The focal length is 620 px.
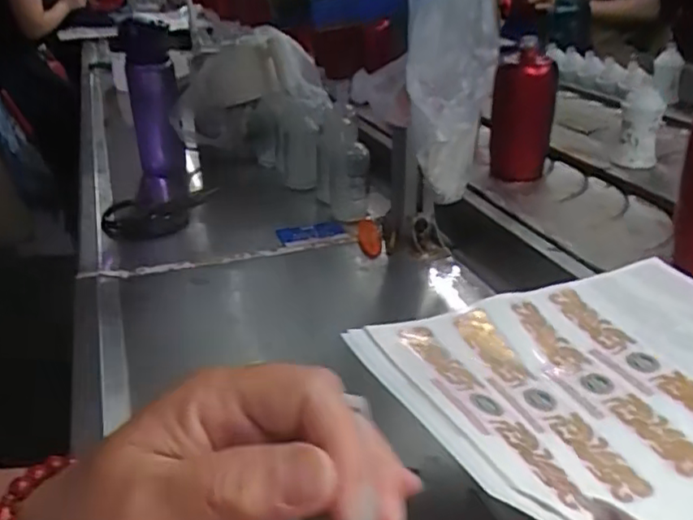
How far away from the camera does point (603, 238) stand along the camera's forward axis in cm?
75.6

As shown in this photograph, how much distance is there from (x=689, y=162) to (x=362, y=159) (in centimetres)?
37.5

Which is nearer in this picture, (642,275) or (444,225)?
(642,275)

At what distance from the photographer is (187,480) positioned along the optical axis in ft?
0.586

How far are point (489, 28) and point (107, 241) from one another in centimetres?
53.9

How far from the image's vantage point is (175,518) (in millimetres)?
177

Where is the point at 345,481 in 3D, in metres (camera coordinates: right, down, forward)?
(0.000, 0.065, 0.181)

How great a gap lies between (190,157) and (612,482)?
2.713ft

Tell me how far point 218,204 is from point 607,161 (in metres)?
0.557

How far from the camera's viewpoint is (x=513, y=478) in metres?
0.329

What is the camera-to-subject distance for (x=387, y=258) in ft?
2.406

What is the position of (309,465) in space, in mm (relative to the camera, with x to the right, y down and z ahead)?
(-10, 58, 175)

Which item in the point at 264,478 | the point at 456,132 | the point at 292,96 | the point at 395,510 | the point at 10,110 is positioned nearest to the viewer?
the point at 264,478

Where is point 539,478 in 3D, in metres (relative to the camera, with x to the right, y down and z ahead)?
(0.105, 0.119, 0.336)

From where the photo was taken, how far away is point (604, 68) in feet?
4.289

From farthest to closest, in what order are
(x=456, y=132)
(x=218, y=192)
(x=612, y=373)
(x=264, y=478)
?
(x=218, y=192) → (x=456, y=132) → (x=612, y=373) → (x=264, y=478)

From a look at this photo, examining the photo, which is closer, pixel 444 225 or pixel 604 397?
pixel 604 397

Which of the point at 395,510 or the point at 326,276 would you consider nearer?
the point at 395,510

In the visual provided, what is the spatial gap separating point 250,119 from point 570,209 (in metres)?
0.466

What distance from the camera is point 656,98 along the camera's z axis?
838 millimetres

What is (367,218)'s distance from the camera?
82.4 cm

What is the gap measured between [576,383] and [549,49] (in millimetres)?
1156

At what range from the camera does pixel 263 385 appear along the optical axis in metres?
0.193
